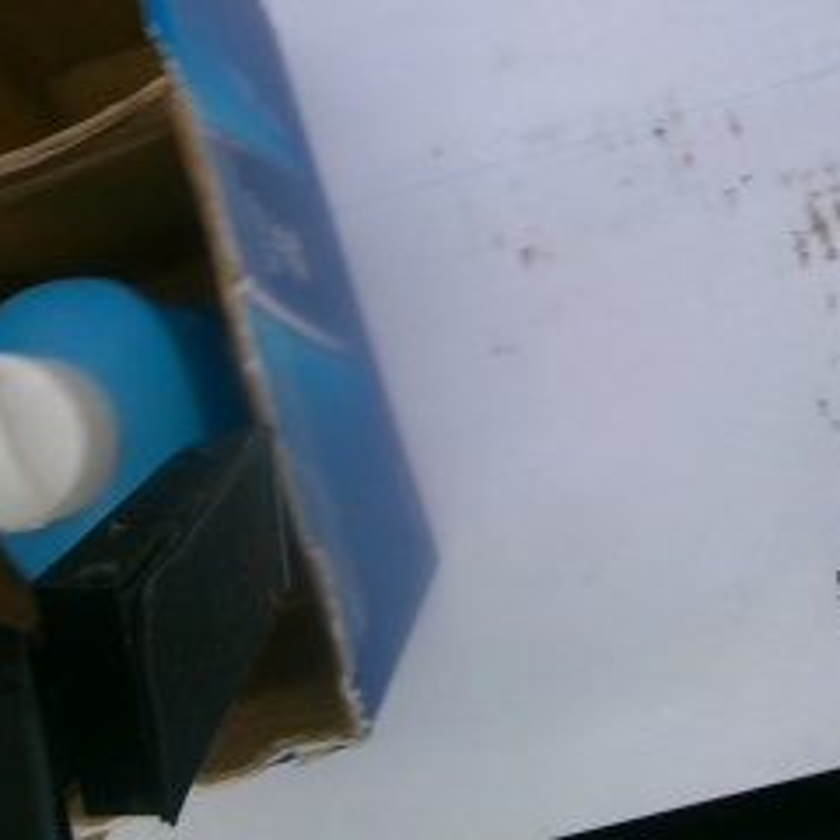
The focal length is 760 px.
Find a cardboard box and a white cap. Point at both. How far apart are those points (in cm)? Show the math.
Cardboard box: at (15, 96), depth ≈ 28.6 cm
White cap: at (5, 414), depth ≈ 13.3 cm
Difference in the image plane ≈ 15.4 cm
Depth difference = 28.6 − 13.3 = 15.3 cm
Total distance = √(difference in the image plane² + depth difference²) = √(15.4² + 15.3²) = 21.7 cm
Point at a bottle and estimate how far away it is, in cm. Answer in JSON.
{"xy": [92, 383], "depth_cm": 15.3}
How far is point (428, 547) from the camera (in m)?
0.331
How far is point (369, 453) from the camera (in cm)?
25.6
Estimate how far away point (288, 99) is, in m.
0.307
